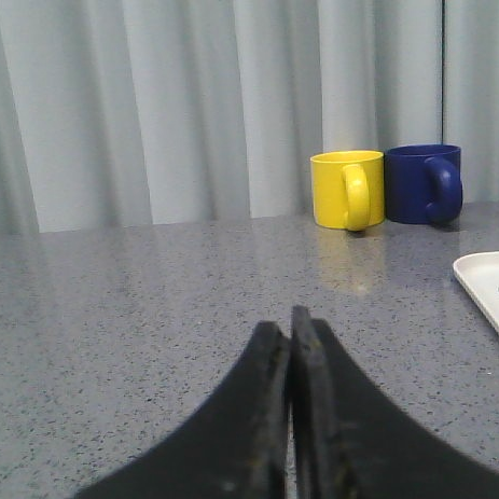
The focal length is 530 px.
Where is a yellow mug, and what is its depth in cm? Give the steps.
Location: (346, 177)
Edge pixels: (313, 192), (383, 188)
Apparent size = sqrt((383 - 313)**2 + (192 - 188)**2) = 70 px
True size ~ 8.3 cm
Distance from the camera = focal length * true size / apparent size = 530 * 8.3 / 70 = 62.8 cm
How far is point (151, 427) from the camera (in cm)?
28.8
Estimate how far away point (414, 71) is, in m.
0.655
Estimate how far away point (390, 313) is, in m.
0.395
